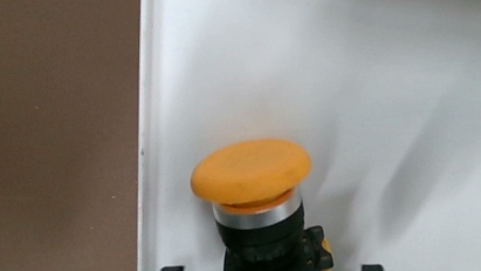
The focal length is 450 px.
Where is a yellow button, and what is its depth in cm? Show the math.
Pixel: (251, 173)
Edge pixels: (191, 184), (311, 163)
Span in pixels = √((311 - 191)² + (184 - 163)²) = 122 px
Real span ≈ 3.8 cm
Distance = focal length × real span / span in pixels = 450 × 3.8 / 122 = 14.0 cm
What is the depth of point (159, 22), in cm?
14.0
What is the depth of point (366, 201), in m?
0.17
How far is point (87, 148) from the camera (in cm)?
37.7
